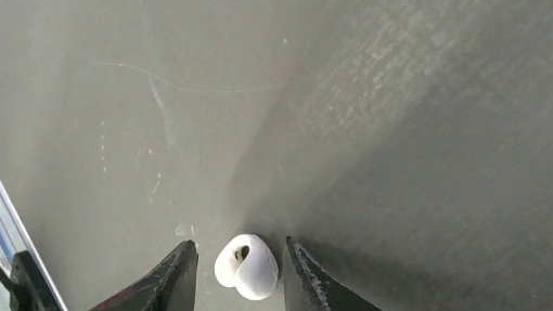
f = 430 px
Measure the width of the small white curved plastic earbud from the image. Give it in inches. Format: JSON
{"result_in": 1.0}

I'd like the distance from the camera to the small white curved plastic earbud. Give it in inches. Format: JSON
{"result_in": 6.1}

